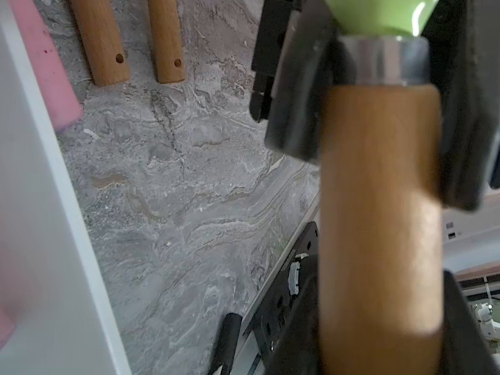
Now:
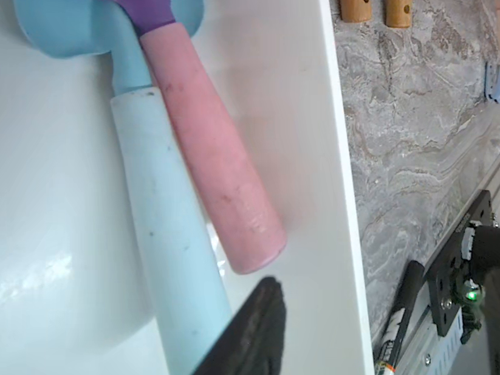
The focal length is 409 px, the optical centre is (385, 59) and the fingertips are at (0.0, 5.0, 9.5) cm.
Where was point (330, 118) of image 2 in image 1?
[52, 192]
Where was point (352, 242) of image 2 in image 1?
[101, 315]
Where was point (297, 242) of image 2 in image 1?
[29, 329]
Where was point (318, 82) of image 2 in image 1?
[32, 157]
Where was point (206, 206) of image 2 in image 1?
out of view
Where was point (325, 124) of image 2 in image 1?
[46, 199]
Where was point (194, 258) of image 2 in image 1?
out of view
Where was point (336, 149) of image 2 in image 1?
[65, 221]
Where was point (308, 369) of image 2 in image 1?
out of view
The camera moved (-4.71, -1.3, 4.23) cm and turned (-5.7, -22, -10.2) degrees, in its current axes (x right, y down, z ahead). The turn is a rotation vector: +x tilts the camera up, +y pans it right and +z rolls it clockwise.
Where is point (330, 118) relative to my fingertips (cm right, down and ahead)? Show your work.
Same point in image 1: (52, 192)
Lens distortion: small
Corrected for the turn = (52, 192) rotated by (5.7, 22, 10.2) degrees = (251, 91)
Parallax in x = 251 - 330 = -79 px
Pixels from centre = 251 - 385 = -134 px
Depth = (focal length * move right - pixels from centre * move ahead) / parallax = (409 * (-4.71) - (-134) * 4.23) / (-79) = (-1926.39 - (-566.82)) / (-79) = -1359.57 / (-79) = 17.2 cm
Right of the camera = (x - centre x) * depth / focal length = (330 - 385) * 17.2 / 409 = -2.3 cm
Down from the camera = (y - centre y) * depth / focal length = (118 - 59) * 17.2 / 409 = 2.5 cm
Offset = (right, down, depth) - fingertips = (-2.3, 2.5, 17.2) - (0.0, 5.0, 9.5) = (-2.3, -2.5, 7.7) cm
Between the fingers? no
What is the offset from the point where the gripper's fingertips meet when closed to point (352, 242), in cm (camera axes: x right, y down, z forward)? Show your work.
Same point in image 1: (101, 315)
Lens distortion: small
Corrected for the turn = (101, 315) rotated by (5.7, 22, 10.2) degrees = (271, 195)
Parallax in x = 271 - 352 = -81 px
Pixels from centre = 271 - 385 = -114 px
Depth = (focal length * move right - pixels from centre * move ahead) / parallax = (409 * (-4.71) - (-114) * 4.23) / (-81) = (-1926.39 - (-482.22)) / (-81) = -1444.17 / (-81) = 17.8 cm
Right of the camera ~ -1.4 cm
Down from the camera ~ 7.5 cm
Offset = (right, down, depth) - fingertips = (-1.4, 7.5, 17.8) - (0.0, 5.0, 9.5) = (-1.4, 2.5, 8.3) cm
Between the fingers? no
